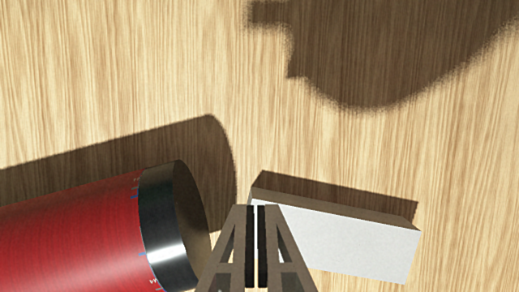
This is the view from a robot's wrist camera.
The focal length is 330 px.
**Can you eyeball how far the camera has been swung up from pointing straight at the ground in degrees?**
11 deg

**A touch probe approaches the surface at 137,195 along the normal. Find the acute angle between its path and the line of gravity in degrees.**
51 deg

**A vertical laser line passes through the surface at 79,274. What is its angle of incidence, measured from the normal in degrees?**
2 deg

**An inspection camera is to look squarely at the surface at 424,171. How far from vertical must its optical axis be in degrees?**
0 deg

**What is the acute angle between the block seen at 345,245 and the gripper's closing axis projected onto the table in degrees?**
13 deg

